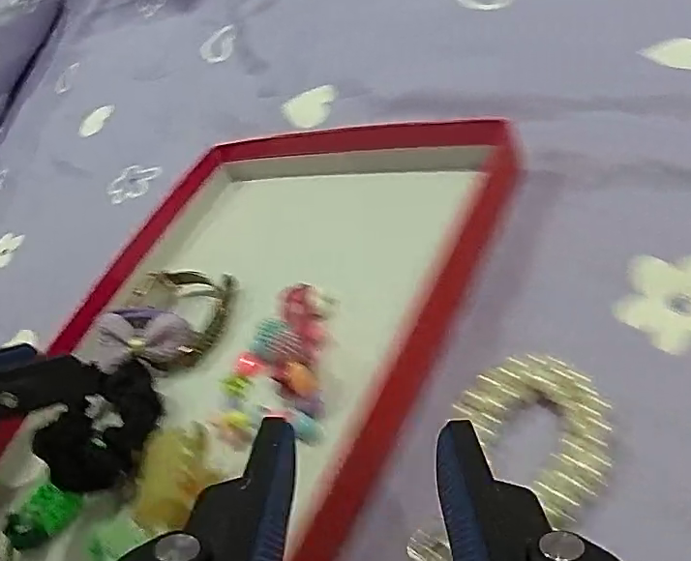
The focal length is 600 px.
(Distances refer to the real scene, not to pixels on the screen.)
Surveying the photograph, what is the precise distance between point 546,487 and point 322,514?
6.9 centimetres

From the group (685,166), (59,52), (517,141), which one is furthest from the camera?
(59,52)

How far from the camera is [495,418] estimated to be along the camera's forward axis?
195mm

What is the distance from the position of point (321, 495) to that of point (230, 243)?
0.20 metres

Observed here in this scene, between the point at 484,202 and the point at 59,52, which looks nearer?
the point at 484,202

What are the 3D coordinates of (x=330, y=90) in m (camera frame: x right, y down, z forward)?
(-0.011, -0.131, 0.398)

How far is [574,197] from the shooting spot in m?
0.25

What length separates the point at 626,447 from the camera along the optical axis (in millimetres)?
172

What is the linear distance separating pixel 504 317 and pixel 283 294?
113mm

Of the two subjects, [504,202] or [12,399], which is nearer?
[12,399]

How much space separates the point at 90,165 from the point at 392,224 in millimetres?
313

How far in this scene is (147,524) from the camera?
0.19m

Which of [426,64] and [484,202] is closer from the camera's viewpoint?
[484,202]

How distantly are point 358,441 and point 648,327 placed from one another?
0.11m

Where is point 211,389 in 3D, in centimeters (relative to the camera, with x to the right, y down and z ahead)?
(-6.2, 5.0, 26.8)

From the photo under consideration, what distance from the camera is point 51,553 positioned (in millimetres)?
233

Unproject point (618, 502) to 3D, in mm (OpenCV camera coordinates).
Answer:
(84, 69, 162)

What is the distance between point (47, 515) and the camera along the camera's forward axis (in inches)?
9.48

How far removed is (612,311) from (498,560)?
0.15 metres

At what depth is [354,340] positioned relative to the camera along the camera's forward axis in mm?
250

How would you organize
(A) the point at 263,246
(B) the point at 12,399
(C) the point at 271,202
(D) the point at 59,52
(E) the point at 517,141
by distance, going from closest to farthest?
(B) the point at 12,399 < (E) the point at 517,141 < (A) the point at 263,246 < (C) the point at 271,202 < (D) the point at 59,52

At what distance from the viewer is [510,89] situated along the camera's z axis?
30.6cm

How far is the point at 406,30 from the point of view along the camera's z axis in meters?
0.38
